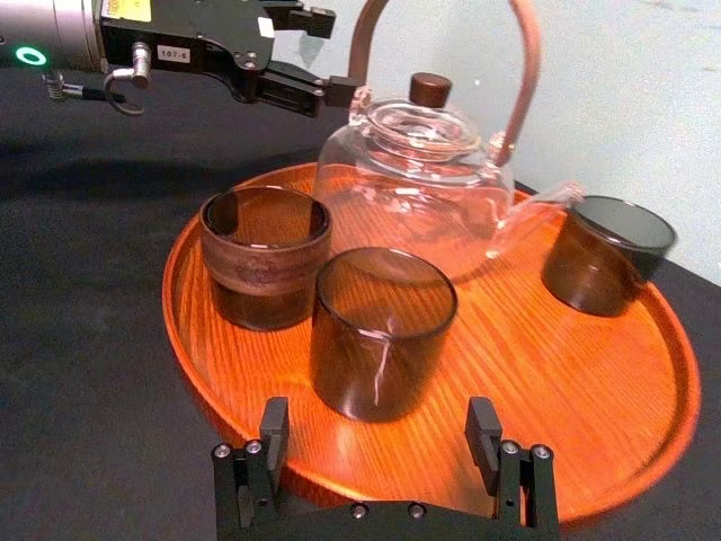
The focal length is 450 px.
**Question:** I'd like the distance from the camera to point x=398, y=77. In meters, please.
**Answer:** Around 0.603 meters.

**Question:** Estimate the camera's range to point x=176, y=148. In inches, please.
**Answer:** Around 17.4 inches.

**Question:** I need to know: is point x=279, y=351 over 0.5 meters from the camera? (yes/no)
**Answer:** No.

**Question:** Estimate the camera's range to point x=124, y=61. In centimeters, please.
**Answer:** Around 26.1 centimeters.

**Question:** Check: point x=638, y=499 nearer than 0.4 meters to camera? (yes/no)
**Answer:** Yes.

